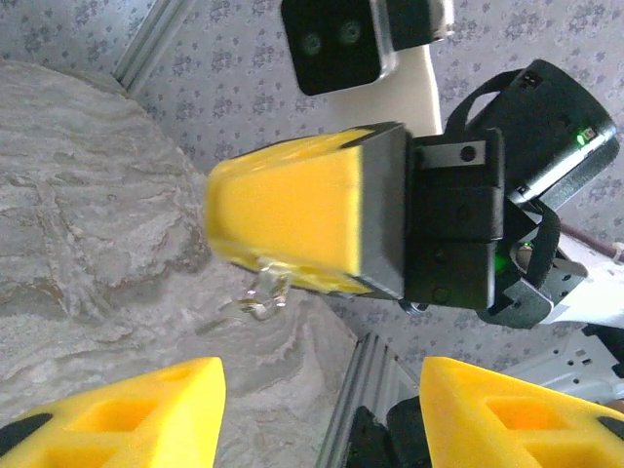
**Less than 20 centimetres from the camera: is that where the point at 445,271 is? Answer in JSON.**
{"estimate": true}

**Say the depth of the point at 484,259. I need it in cm. Answer in JSON.**
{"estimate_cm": 13.3}

**Is the point at 189,66 less than 100 centimetres away from where the picture was taken? Answer in JSON.**
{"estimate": true}

**How far does the point at 587,136 lie from the point of view of this shot, in cm? Answer in JSON.**
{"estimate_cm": 18.3}

